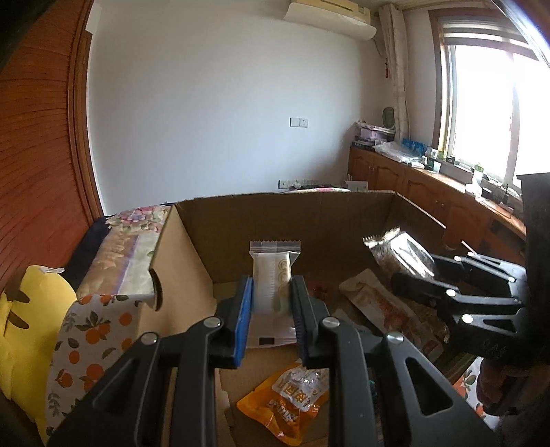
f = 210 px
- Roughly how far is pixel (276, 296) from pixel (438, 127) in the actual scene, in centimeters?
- 199.6 cm.
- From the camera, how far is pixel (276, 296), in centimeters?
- 11.1 cm.
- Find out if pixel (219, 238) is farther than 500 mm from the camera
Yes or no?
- No.
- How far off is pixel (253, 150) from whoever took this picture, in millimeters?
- 1776 mm.
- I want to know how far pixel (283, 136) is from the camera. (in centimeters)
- 177.5 cm.
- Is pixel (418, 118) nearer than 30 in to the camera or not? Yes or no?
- No.
